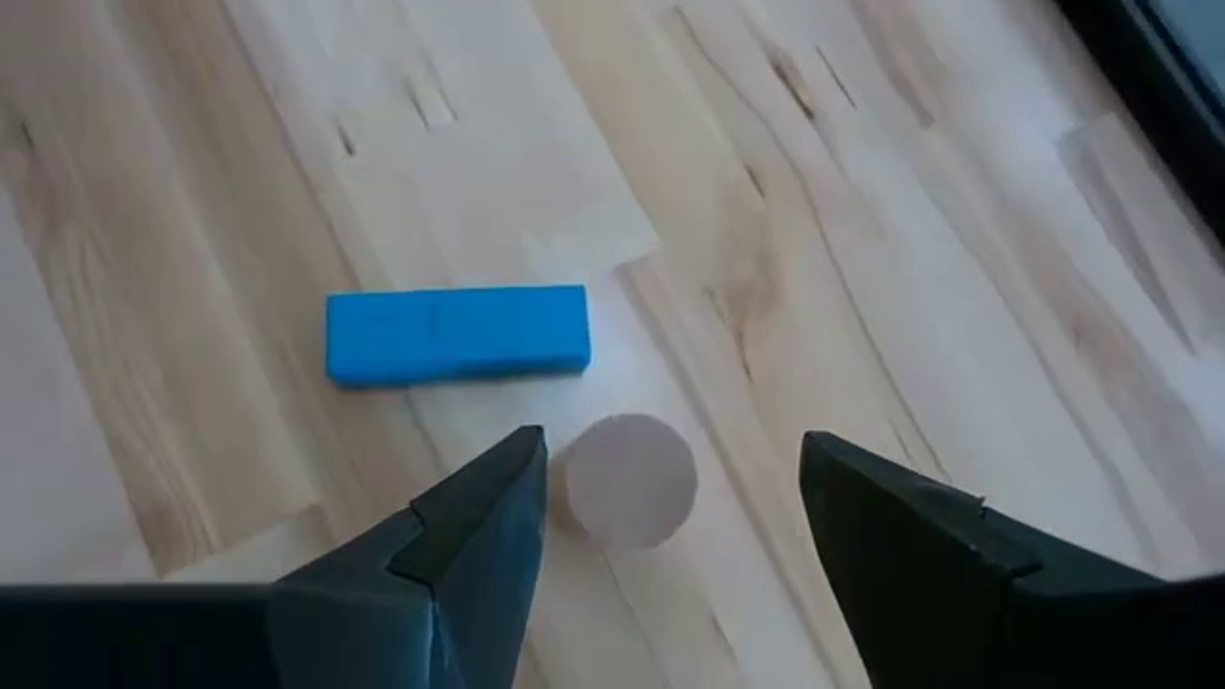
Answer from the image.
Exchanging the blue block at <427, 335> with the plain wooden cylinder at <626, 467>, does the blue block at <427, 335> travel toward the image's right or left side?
right
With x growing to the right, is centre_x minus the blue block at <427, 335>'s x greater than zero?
yes
